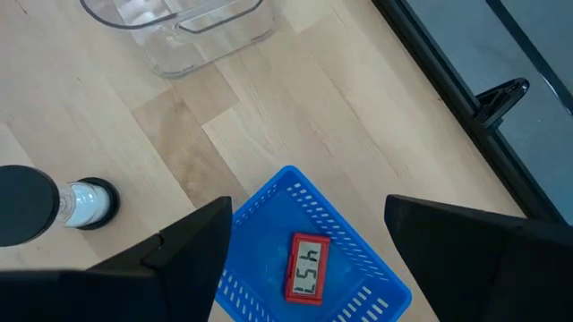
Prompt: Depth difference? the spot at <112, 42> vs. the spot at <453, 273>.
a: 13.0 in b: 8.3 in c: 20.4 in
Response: b: 8.3 in

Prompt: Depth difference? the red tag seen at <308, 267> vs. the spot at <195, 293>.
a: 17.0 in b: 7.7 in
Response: b: 7.7 in

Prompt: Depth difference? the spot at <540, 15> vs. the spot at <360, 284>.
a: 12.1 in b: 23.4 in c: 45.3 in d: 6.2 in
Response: c: 45.3 in

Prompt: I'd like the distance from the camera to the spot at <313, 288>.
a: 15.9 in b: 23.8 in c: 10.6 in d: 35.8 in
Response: c: 10.6 in

